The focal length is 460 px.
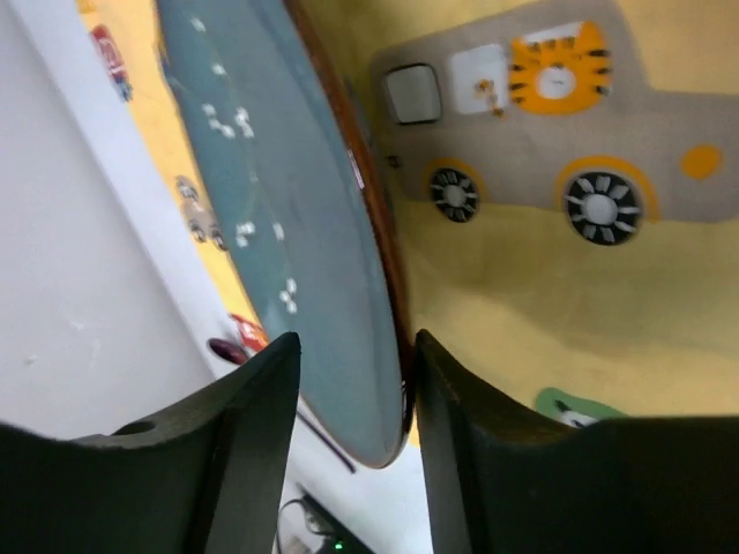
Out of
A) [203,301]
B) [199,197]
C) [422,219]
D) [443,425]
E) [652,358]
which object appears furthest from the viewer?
[203,301]

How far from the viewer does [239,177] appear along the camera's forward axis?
8.84 inches

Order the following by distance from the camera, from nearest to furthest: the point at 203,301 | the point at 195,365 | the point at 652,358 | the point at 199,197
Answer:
the point at 652,358 → the point at 199,197 → the point at 203,301 → the point at 195,365

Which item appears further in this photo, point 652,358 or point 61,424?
point 61,424

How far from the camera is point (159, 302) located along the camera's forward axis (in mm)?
645

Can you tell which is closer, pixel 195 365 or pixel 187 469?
pixel 187 469

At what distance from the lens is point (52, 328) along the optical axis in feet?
1.874

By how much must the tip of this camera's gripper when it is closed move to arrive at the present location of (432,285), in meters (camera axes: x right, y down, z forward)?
(0.029, -0.017, 0.029)

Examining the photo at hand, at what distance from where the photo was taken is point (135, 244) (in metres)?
0.613

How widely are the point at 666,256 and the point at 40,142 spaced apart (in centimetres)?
64.7

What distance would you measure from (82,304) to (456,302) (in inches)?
22.87

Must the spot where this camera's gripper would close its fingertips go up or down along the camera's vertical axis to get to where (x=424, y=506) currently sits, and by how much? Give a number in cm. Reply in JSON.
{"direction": "down", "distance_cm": 14.1}

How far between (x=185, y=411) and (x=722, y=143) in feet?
0.374

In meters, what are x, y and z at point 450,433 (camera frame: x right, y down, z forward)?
(0.014, 0.026, 0.078)

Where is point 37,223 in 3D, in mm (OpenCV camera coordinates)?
(-403, -69, 543)

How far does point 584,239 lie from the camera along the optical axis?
4.68 inches

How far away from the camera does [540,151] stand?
0.117m

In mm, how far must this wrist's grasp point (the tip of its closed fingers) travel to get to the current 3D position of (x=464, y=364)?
63

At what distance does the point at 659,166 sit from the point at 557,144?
0.079 feet

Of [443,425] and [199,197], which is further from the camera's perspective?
[199,197]

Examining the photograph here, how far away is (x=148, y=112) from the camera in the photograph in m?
0.337

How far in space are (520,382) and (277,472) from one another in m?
0.098

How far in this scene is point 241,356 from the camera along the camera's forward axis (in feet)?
1.536

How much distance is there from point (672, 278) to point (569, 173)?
0.035m

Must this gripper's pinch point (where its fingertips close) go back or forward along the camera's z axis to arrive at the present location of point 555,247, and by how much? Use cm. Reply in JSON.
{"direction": "back", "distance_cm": 2.2}

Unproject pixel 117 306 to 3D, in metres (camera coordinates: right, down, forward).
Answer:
(-0.344, 0.035, 0.612)

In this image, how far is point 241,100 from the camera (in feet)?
0.603
